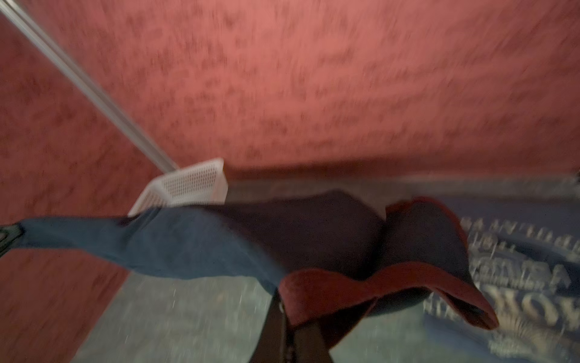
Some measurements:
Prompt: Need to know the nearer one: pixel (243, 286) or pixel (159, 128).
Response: Pixel (243, 286).

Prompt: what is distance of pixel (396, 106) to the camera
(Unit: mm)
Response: 421mm.

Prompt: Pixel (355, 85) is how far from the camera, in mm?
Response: 411mm.

